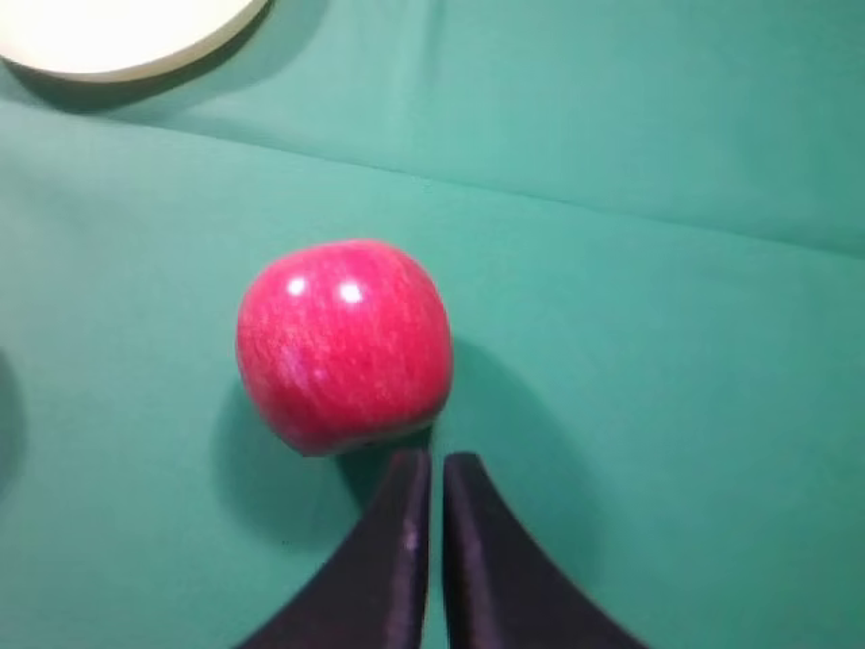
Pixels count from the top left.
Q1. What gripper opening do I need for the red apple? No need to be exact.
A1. 0.07 meters

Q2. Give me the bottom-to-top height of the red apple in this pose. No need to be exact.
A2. 0.08 meters

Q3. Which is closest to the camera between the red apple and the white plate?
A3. the red apple

